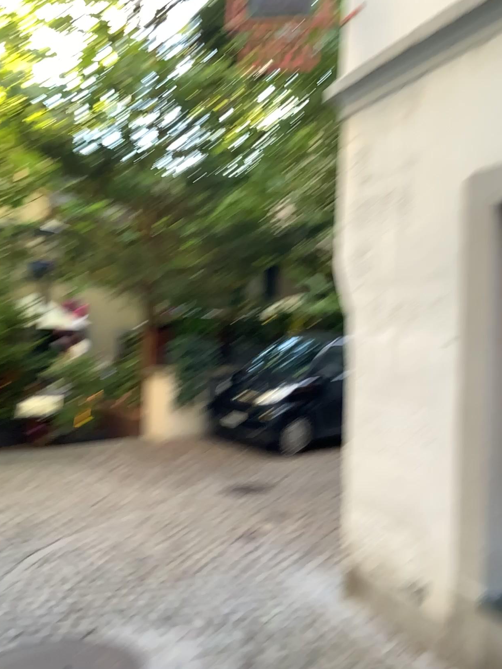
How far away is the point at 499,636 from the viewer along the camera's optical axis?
2.61m

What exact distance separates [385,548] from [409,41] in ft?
8.40

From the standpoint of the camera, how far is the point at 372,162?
3.55 meters

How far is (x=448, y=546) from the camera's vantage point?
9.55 feet

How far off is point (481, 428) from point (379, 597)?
48.9 inches

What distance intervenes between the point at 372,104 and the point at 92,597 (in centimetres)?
311

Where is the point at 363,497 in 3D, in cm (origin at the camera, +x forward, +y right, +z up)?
(357, 62, -89)

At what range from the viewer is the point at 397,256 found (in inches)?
131

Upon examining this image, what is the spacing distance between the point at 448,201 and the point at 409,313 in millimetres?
587

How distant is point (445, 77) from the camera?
300 centimetres

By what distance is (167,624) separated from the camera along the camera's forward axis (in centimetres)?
323

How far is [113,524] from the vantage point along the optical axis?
4.84m

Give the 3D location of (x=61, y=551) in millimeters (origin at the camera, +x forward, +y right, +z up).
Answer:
(4271, -1242, -1427)

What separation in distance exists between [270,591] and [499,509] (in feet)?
4.95

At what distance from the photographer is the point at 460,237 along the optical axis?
9.37 feet

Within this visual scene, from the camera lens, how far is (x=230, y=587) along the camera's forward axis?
368cm

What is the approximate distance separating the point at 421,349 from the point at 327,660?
1451mm

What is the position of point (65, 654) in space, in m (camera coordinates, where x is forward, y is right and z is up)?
(2.93, -0.84, -1.44)
